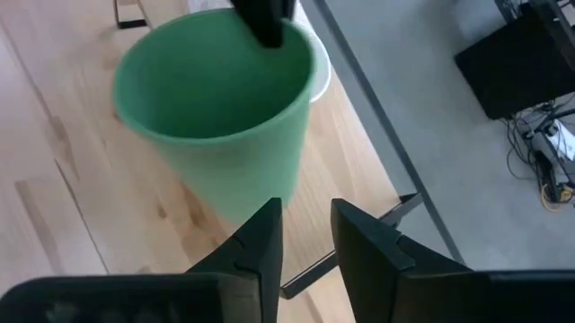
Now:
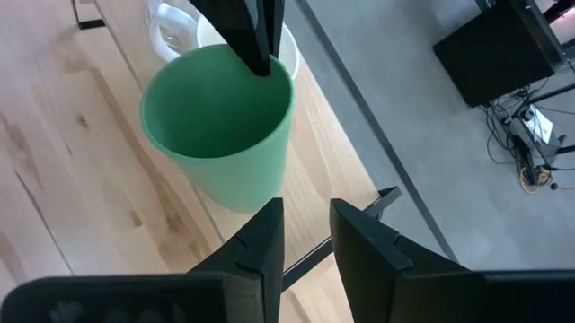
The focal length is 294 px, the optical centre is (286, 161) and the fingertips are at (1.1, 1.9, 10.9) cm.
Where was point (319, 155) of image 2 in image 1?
[343, 158]
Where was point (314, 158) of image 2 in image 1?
[339, 161]
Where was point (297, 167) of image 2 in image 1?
[322, 169]
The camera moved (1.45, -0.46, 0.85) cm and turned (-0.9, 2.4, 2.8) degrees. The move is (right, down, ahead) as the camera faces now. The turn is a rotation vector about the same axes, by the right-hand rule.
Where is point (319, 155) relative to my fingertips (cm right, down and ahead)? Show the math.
Same point in image 1: (343, 158)
Lens distortion: small
Corrected for the turn = (343, 158) rotated by (0.9, -2.4, -2.8) degrees = (330, 151)
Disparity in x = 330 − 319 = 11 px
Pixels from centre = 330 − 286 = 44 px
Depth = (focal length × move right − pixels from centre × move ahead) / disparity = (294 × 1.45 − 44 × 0.85) / 11 = (426.3 − 37.4) / 11 = 388.9 / 11 = 35.4 cm
Right of the camera = (x − centre x) × depth / focal length = (319 − 286) × 35.4 / 294 = 4.0 cm
Down from the camera = (y − centre y) × depth / focal length = (155 − 161) × 35.4 / 294 = -0.7 cm
From the fingertips = (right, down, depth) − fingertips = (4.0, -0.7, 35.4) − (1.1, 1.9, 10.9) = (2.9, -2.6, 24.5) cm
Would the fingertips close on that exact spot? no
